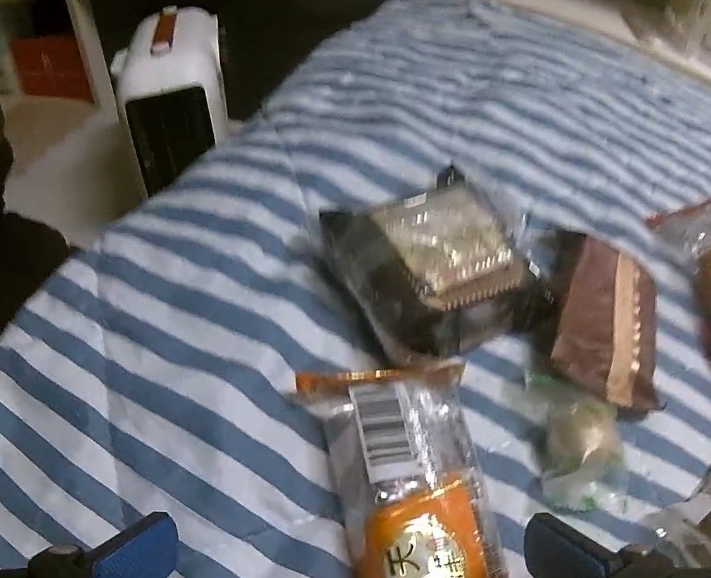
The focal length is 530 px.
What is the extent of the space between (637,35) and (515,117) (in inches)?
11.02

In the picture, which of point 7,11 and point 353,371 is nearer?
point 353,371

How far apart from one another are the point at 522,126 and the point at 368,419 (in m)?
0.218

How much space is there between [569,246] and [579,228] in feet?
0.109

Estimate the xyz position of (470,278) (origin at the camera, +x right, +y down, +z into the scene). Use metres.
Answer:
(0.042, -0.004, 0.191)

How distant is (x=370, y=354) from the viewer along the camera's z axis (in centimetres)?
19.9

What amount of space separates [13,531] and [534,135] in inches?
12.78

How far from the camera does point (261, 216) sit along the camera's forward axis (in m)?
0.231

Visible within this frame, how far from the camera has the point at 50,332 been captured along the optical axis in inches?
7.65

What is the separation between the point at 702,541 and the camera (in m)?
0.150

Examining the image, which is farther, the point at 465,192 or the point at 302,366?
the point at 465,192

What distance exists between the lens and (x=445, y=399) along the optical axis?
0.550 feet

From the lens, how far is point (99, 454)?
164 millimetres

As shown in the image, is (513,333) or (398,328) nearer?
(398,328)

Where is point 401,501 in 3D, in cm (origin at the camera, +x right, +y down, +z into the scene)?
(1.3, 6.0, 14.0)

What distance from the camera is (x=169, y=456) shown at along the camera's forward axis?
0.163 metres

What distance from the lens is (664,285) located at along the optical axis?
0.235 meters

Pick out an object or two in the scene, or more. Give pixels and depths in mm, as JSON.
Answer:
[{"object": "brown bar", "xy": [605, 332], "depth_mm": 199}, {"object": "blue-and-white striped cover", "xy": [184, 318], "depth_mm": 197}, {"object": "white heater", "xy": [169, 92], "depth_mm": 426}, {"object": "long orange packet", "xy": [423, 536], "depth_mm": 134}, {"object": "silvery cake", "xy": [437, 275], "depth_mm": 187}, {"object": "small green-white sweet", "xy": [577, 444], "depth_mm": 169}]
